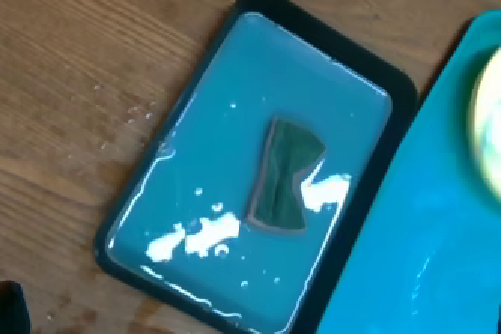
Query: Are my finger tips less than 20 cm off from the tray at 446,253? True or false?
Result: false
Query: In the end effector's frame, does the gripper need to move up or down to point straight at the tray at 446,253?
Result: down
